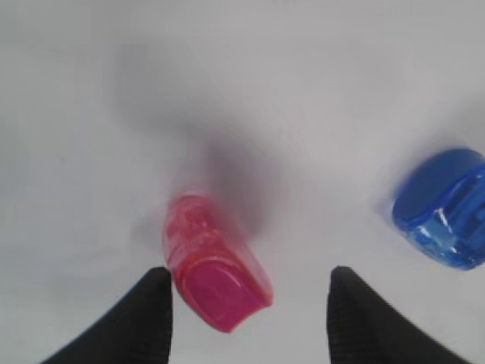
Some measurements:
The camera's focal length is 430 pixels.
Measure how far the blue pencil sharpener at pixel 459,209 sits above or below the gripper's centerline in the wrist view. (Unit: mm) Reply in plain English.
In the eye-in-hand camera, the up/down gap between the gripper's aim and the blue pencil sharpener at pixel 459,209 is 13 millimetres up.
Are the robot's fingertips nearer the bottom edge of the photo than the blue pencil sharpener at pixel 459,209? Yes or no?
Yes.
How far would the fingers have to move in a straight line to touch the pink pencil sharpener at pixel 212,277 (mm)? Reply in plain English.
The separation between the fingertips and the pink pencil sharpener at pixel 212,277 measures 15 millimetres.
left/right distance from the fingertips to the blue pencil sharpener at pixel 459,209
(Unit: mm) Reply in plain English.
Taken left-right from the claw, the blue pencil sharpener at pixel 459,209 is located 70 millimetres to the right.
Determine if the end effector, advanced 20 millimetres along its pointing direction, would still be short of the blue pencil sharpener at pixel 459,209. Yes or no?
yes
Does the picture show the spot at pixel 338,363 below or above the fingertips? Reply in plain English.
The spot at pixel 338,363 appears below the fingertips in the picture.
